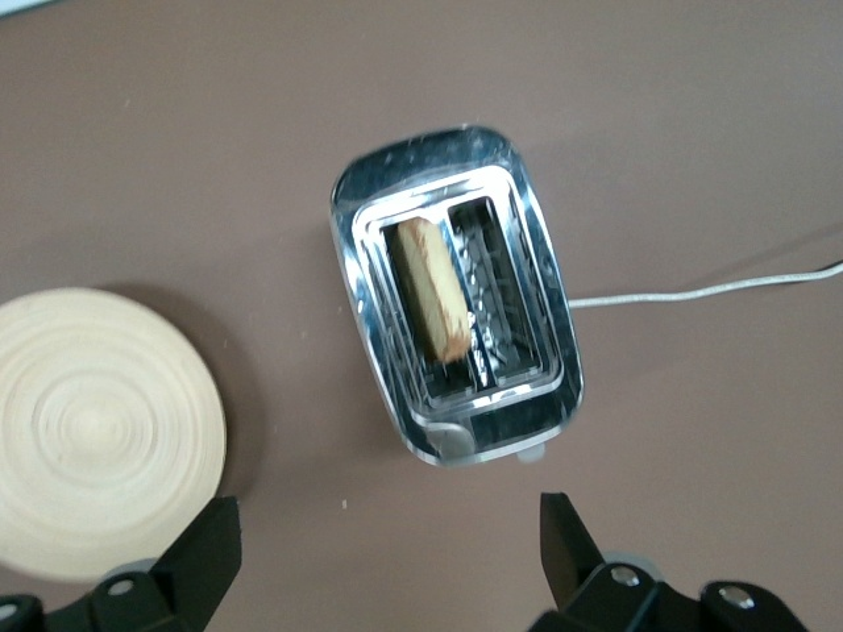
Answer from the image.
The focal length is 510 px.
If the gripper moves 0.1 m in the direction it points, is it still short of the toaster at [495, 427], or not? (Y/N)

Y

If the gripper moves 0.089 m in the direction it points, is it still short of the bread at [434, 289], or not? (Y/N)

Y

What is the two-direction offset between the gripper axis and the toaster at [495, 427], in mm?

right: 67 mm, down: 50 mm

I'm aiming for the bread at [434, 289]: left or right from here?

right

